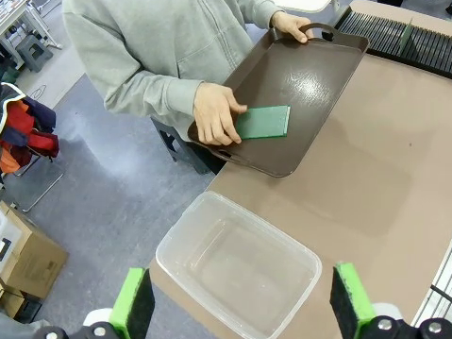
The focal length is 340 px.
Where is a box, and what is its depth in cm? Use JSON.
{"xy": [242, 267], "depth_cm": 75.8}
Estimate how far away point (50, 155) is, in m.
2.343
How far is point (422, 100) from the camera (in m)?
0.840
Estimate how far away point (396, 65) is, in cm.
92.6
